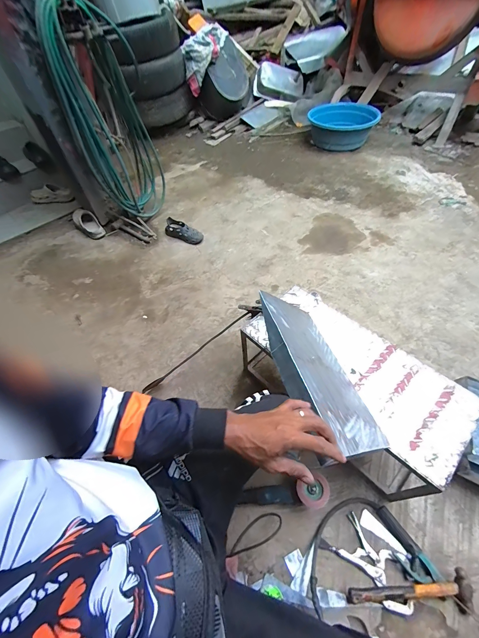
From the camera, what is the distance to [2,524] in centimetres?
17.1

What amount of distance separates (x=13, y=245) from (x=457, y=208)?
2.894 m

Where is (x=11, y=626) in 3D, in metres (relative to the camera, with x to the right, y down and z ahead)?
(-0.137, 0.184, 0.160)

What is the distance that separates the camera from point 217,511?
493 mm

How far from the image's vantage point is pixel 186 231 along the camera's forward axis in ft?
5.745

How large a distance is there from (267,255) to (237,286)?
32.1cm

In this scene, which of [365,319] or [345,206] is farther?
[345,206]

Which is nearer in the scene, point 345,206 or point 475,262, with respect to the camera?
point 475,262

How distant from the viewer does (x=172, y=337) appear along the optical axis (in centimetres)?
133.0

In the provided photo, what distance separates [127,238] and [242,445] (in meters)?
1.769

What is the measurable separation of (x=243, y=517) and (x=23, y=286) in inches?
64.46

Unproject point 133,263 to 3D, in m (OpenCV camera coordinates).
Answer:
(-0.653, -0.343, 1.648)

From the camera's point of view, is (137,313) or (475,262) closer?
(137,313)

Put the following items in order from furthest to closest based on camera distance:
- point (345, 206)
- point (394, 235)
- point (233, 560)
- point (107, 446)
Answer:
point (345, 206) > point (394, 235) > point (233, 560) > point (107, 446)

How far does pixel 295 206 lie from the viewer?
1.996 meters

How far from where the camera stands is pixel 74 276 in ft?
5.329

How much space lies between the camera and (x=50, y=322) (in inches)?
57.16

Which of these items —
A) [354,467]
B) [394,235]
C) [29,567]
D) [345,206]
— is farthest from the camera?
[345,206]

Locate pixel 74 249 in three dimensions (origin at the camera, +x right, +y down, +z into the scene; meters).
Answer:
(-1.040, -0.440, 1.691)

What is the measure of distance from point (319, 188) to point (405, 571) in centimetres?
228.8

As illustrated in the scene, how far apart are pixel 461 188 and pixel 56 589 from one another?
2.831 m

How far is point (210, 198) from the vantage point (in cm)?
223.0

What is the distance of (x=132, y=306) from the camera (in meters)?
1.449
